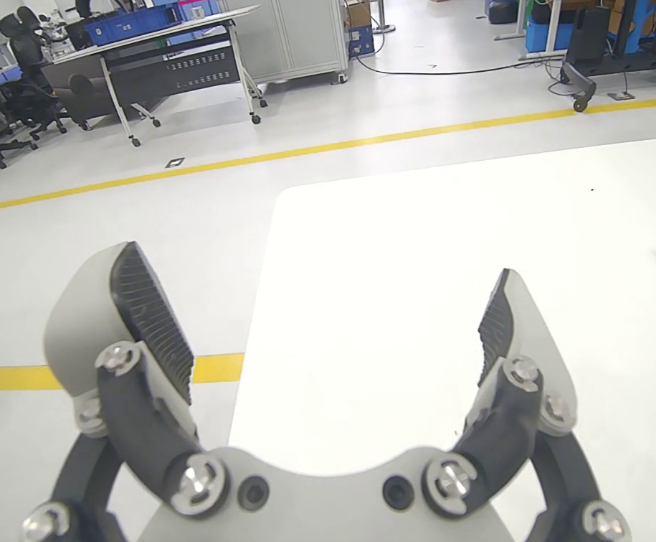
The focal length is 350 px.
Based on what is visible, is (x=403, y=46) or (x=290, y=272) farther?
(x=403, y=46)

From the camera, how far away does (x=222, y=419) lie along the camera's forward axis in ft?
3.52

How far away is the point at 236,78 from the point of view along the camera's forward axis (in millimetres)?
2673

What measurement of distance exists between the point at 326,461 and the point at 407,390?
8.5 centimetres

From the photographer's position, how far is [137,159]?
2.66 meters

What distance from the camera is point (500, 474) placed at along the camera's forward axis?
0.218 ft

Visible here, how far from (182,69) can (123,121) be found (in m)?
0.69

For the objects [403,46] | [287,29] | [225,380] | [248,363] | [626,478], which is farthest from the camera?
[403,46]

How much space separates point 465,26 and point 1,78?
5.05 metres

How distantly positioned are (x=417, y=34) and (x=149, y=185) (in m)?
3.35

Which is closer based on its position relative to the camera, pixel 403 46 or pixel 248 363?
pixel 248 363

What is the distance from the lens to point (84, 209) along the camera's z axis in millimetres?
2257

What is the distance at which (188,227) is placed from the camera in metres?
1.88

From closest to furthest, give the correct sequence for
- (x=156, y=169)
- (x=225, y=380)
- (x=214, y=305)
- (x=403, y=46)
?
(x=225, y=380) < (x=214, y=305) < (x=156, y=169) < (x=403, y=46)

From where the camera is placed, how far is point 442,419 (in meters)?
0.27

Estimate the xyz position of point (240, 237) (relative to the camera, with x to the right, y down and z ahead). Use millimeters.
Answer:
(-437, -166, 1721)

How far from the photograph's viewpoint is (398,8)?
4663 mm

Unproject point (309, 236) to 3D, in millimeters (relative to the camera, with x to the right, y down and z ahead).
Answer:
(-23, -44, 438)

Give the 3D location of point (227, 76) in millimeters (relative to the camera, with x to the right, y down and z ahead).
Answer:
(-808, -1559, 2667)

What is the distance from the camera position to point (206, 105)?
323.6 cm

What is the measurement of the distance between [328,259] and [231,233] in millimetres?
1456

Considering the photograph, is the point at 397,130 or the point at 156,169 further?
the point at 156,169

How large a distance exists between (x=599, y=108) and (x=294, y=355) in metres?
2.47
